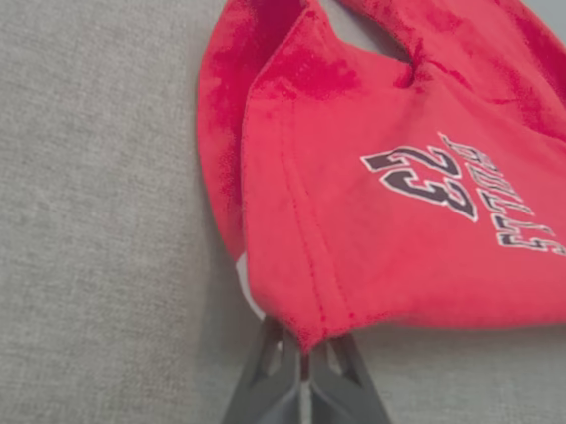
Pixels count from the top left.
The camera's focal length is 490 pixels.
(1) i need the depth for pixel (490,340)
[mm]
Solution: 176 millimeters.
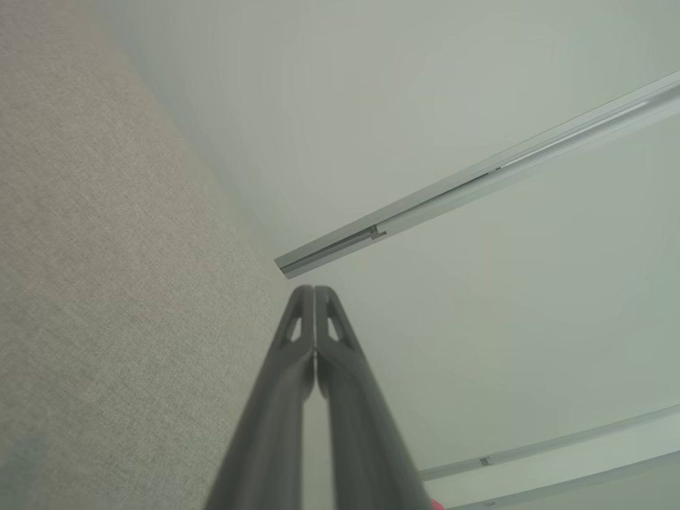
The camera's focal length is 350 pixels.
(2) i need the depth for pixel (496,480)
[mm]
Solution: 1168 millimeters.
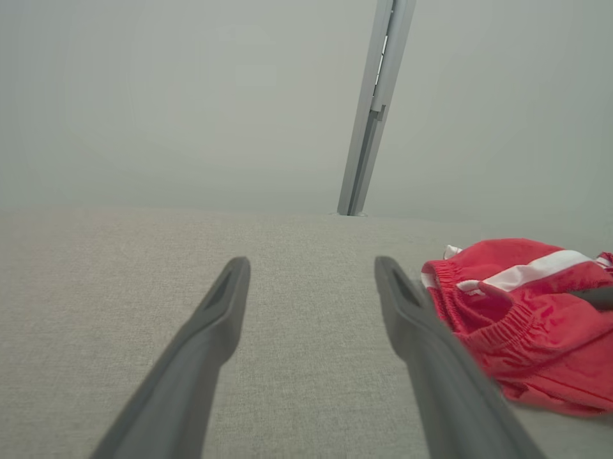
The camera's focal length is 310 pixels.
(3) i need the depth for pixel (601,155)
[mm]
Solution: 753 millimeters.
